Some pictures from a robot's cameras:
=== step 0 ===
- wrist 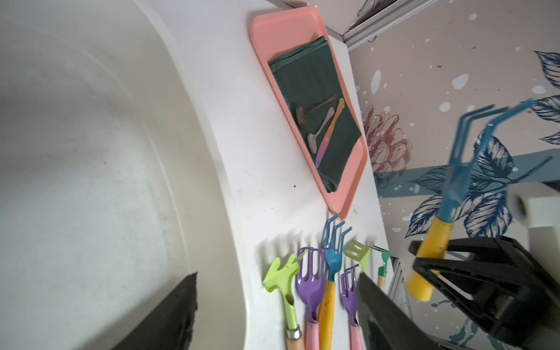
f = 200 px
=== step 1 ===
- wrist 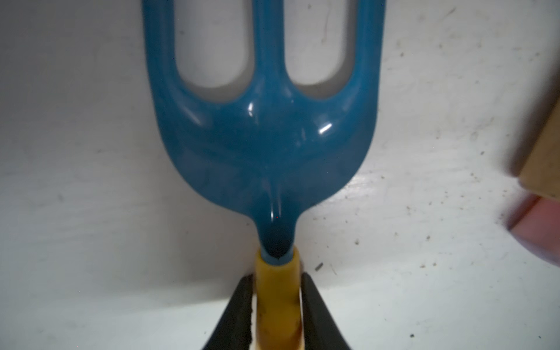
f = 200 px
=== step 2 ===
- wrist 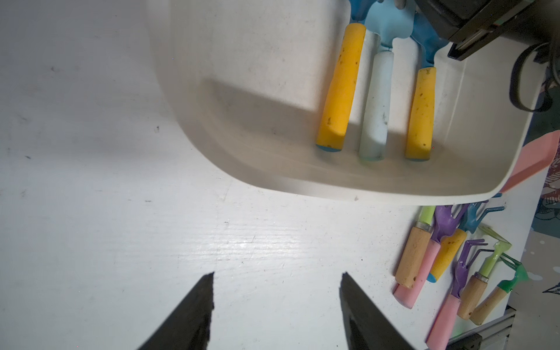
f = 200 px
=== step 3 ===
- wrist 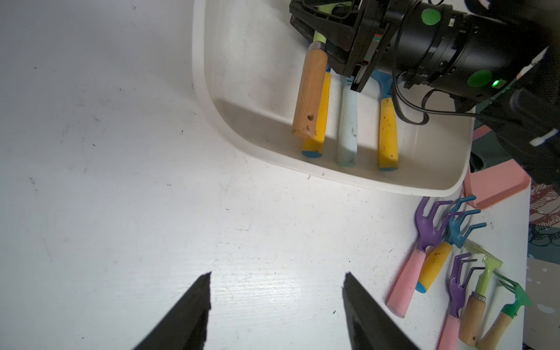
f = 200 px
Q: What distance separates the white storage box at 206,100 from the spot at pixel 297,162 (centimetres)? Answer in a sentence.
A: Taking depth into account, the white storage box at 206,100 and the spot at pixel 297,162 are 8.1 cm apart.
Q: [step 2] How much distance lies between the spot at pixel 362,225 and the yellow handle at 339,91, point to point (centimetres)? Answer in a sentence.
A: A string stretched from the spot at pixel 362,225 to the yellow handle at 339,91 would measure 16.1 cm.
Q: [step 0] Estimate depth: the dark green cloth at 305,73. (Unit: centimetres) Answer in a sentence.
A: The depth of the dark green cloth at 305,73 is 38.0 cm.
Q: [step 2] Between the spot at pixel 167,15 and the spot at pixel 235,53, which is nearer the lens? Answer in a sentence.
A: In the depth comparison of the spot at pixel 235,53 and the spot at pixel 167,15, the closer one is the spot at pixel 167,15.
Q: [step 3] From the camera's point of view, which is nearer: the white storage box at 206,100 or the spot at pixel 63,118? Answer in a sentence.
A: Between the spot at pixel 63,118 and the white storage box at 206,100, the nearer to the camera turns out to be the white storage box at 206,100.
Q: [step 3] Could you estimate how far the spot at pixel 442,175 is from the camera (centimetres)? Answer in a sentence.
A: Measured from the camera, the spot at pixel 442,175 is 26.9 cm away.
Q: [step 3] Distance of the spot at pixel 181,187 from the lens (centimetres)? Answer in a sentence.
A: The spot at pixel 181,187 lies at roughly 20.3 cm from the camera.
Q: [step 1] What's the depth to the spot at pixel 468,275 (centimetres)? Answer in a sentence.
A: Measured from the camera, the spot at pixel 468,275 is 10.6 cm away.
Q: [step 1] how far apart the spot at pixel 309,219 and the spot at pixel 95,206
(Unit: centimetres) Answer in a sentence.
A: Measured point to point, the spot at pixel 309,219 and the spot at pixel 95,206 are 8.2 cm apart.
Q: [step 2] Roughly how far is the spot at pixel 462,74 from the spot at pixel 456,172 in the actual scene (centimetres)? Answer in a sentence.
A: Taking depth into account, the spot at pixel 462,74 and the spot at pixel 456,172 are 12.7 cm apart.
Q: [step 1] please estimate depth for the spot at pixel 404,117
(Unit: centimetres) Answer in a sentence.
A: The scene depth at the spot at pixel 404,117 is 7.2 cm.
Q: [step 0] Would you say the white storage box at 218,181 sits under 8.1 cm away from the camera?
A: No.
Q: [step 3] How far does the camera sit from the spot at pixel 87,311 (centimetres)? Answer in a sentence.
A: The distance from the camera to the spot at pixel 87,311 is 17.3 cm.
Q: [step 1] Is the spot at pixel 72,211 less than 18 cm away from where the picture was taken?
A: Yes.
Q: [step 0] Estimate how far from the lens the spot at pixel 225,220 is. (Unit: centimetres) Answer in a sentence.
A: In camera coordinates, the spot at pixel 225,220 has a depth of 14.4 cm.
